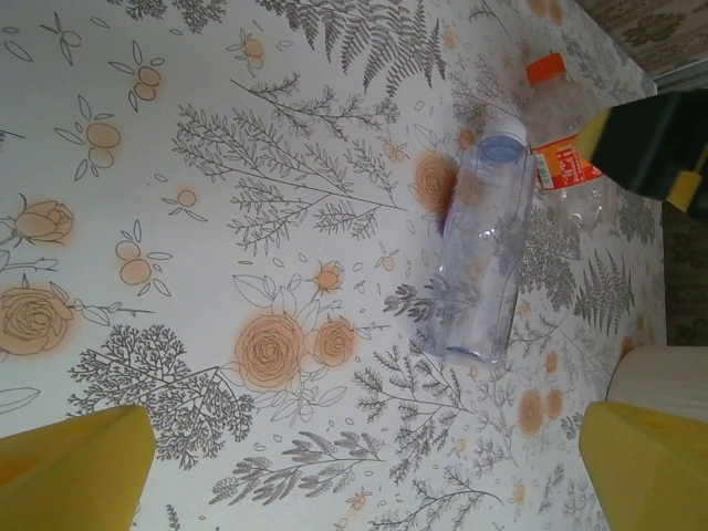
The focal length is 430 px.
What's the actual width across the blue-capped bottle?

Approx. 5.6 centimeters.

